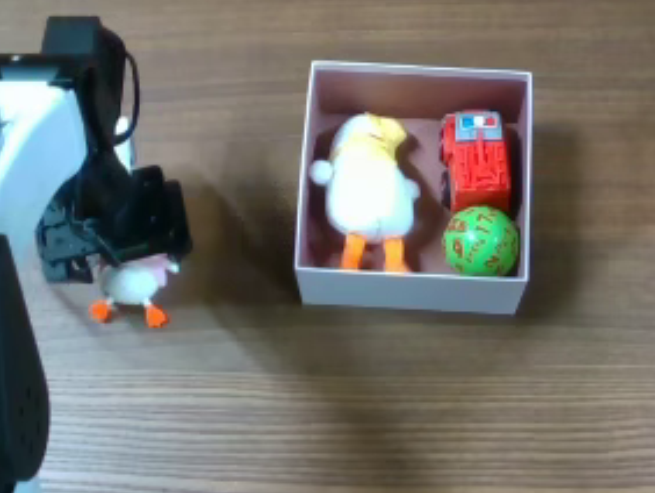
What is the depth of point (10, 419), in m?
0.50
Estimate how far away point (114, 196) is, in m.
0.78
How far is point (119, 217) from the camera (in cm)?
80.3
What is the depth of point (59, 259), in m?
0.82
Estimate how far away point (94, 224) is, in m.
0.79
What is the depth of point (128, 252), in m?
0.83
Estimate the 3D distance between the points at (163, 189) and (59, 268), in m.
0.10
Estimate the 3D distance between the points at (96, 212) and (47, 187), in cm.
16.4
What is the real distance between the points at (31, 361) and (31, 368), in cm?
0.3
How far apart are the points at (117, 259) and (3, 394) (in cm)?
35.0
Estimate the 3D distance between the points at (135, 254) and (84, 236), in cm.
4.4
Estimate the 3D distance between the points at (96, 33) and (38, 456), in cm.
35.5
